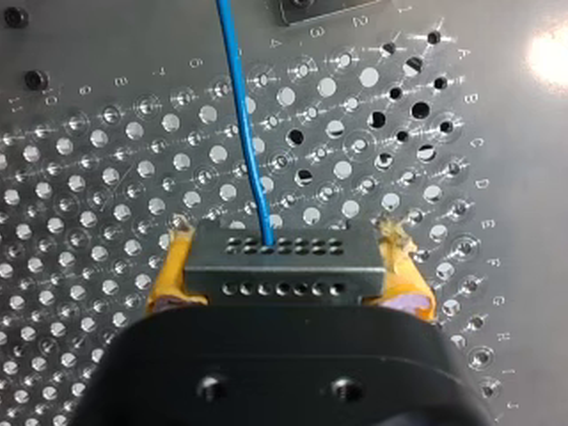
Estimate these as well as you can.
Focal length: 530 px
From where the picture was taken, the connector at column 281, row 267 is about 11.0cm away.
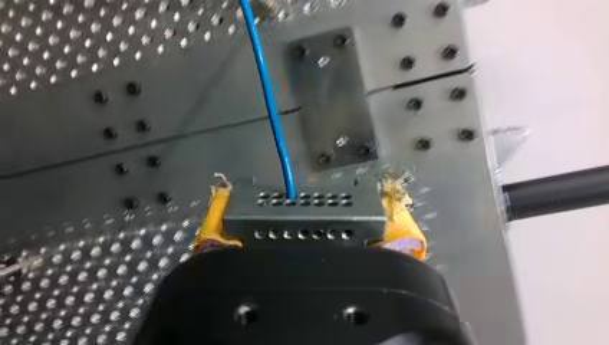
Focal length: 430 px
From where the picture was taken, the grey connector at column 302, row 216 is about 10.9cm away.
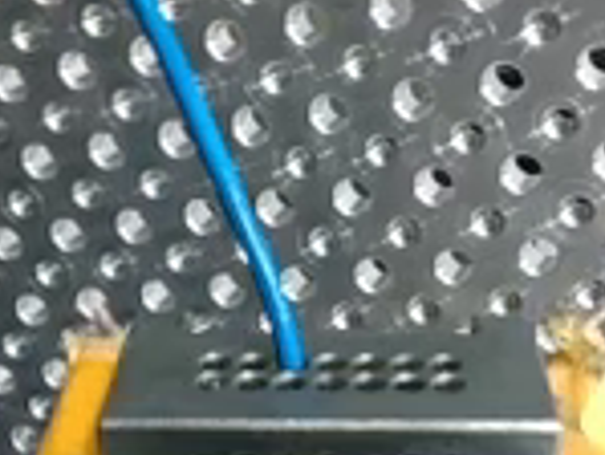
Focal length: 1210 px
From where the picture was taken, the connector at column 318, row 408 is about 11.1cm away.
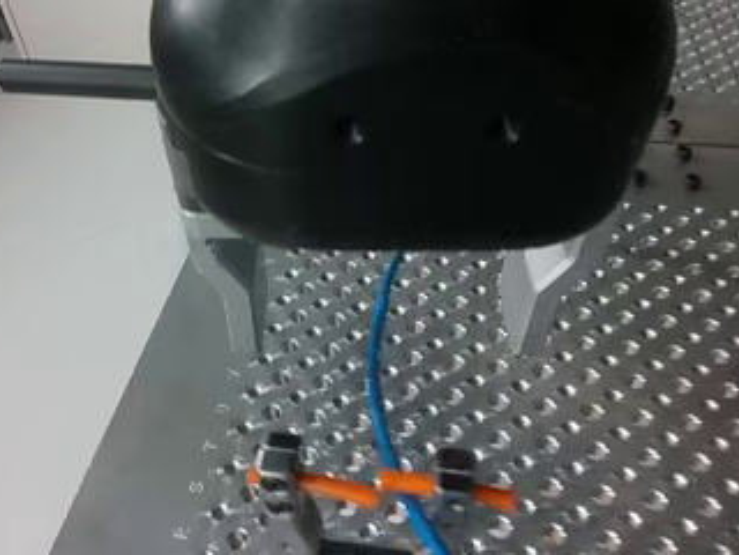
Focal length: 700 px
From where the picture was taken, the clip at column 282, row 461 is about 10.8cm away.
